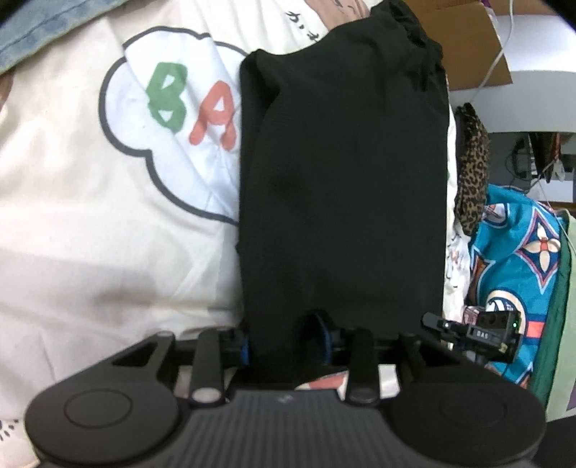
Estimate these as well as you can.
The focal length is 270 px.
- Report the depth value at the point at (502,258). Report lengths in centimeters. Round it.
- Close to 54 centimeters.
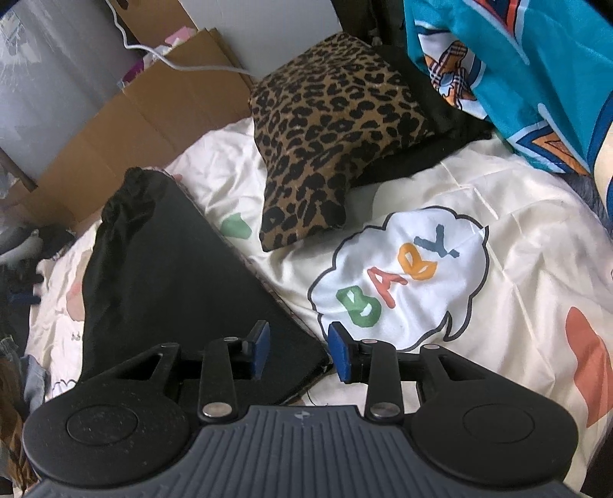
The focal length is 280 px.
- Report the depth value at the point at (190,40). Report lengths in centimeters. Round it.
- Close to 36 centimeters.
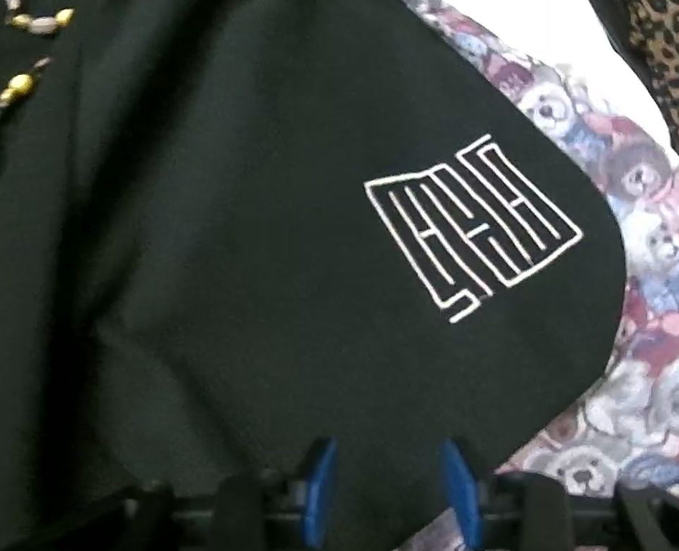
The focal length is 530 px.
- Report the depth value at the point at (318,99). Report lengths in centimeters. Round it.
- Close to 25 centimeters.
